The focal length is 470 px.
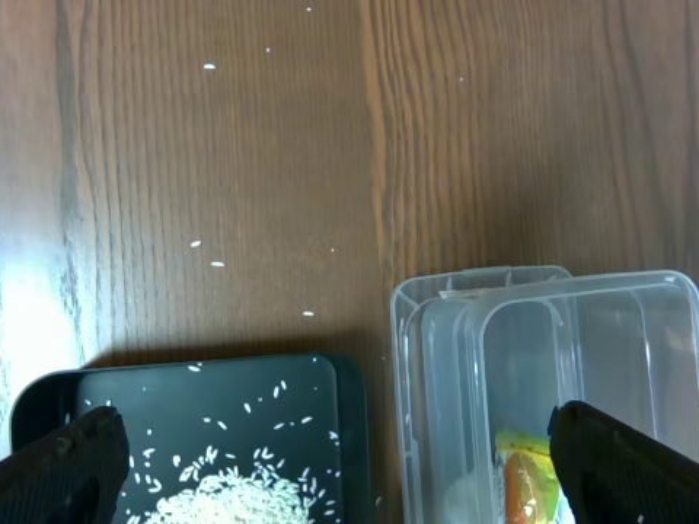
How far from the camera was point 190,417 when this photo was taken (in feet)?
0.957

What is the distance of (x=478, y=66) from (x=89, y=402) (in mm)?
346

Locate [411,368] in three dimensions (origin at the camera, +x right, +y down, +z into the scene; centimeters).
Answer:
(4.2, 7.3, 32.6)

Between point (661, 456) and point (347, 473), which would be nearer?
point (661, 456)

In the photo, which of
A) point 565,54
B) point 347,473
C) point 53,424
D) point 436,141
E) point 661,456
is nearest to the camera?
point 661,456

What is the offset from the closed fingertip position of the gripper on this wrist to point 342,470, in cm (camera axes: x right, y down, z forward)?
(-0.1, 10.5, 21.9)

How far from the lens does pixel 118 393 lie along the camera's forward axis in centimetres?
28.2

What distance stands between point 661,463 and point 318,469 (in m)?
0.273

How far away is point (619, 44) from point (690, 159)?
0.110 meters

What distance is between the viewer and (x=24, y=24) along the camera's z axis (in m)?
0.276

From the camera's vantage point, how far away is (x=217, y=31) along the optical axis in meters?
0.303

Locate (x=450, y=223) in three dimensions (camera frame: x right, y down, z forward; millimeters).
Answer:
(72, -27, 340)

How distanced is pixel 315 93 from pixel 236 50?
0.058 metres

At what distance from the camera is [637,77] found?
1.242 ft

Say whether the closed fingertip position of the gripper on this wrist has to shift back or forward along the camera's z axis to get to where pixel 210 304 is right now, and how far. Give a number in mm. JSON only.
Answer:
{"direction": "forward", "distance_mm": 203}

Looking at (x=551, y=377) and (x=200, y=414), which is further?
(x=551, y=377)

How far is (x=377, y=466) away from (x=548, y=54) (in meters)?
0.327

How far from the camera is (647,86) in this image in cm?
38.0

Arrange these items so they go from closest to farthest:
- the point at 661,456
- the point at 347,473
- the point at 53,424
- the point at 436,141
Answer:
1. the point at 661,456
2. the point at 53,424
3. the point at 347,473
4. the point at 436,141

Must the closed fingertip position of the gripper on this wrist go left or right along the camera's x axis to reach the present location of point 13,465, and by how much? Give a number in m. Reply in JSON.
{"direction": "left", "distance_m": 0.045}

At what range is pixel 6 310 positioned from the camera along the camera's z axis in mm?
270

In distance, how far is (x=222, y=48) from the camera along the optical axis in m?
0.303

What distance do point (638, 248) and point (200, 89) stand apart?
0.345 meters

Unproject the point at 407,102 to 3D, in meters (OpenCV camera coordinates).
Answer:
(0.040, -0.112, 0.334)

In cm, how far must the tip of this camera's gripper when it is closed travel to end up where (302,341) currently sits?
21.9

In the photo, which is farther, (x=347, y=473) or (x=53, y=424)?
(x=347, y=473)

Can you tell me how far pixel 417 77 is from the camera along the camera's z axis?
1.102ft
